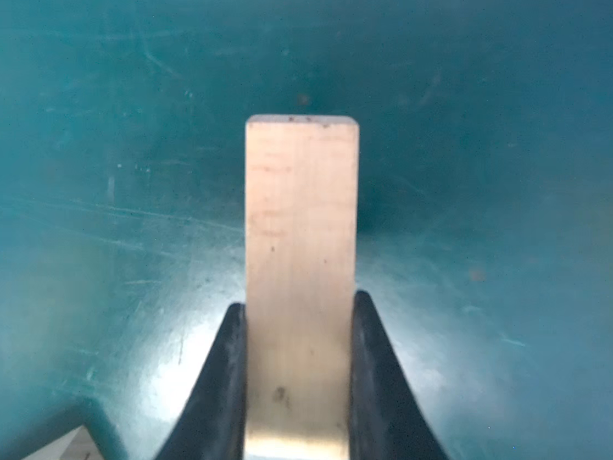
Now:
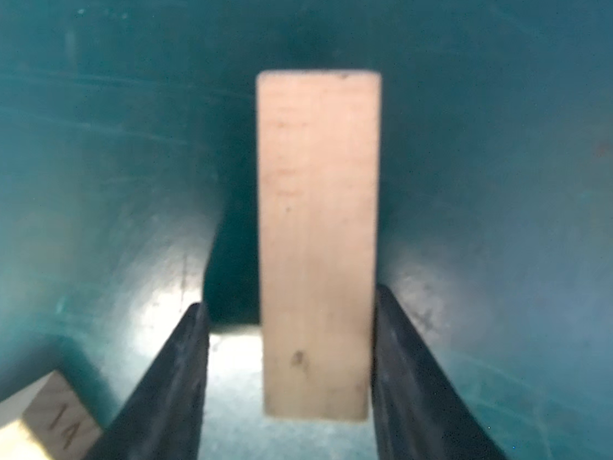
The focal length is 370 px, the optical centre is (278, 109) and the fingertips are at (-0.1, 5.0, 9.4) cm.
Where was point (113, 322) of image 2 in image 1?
[128, 389]
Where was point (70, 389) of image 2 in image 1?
[92, 441]
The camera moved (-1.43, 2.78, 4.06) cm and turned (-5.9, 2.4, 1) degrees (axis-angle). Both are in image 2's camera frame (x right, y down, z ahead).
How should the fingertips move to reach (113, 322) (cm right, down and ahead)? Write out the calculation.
Same point in image 1: (128, 389)
Lens distortion: small, but non-square pixels can throw off triangulation
Depth ≈ 9.8 cm
Right of the camera ≈ -4.4 cm
Down from the camera ≈ 5.3 cm
From the fingertips = (right, down, depth) - fingertips = (-4.4, 5.3, 9.8) - (-0.1, 5.0, 9.4) = (-4.3, 0.3, 0.4) cm
Is that point where the fingertips would close? maybe
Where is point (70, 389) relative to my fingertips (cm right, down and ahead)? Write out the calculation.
Same point in image 1: (92, 441)
Lens distortion: small, but non-square pixels can throw off triangulation
Depth ≈ 10.1 cm
Right of the camera ≈ -5.7 cm
Down from the camera ≈ 7.2 cm
From the fingertips = (right, down, depth) - fingertips = (-5.7, 7.2, 10.1) - (-0.1, 5.0, 9.4) = (-5.6, 2.2, 0.7) cm
Is that point where the fingertips would close? no
